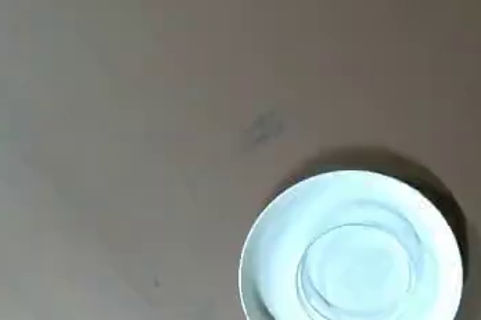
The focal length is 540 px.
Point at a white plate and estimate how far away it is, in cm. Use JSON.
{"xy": [351, 272], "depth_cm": 45.6}
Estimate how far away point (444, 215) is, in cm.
44.8
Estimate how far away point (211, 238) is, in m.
0.457
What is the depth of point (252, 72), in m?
0.429
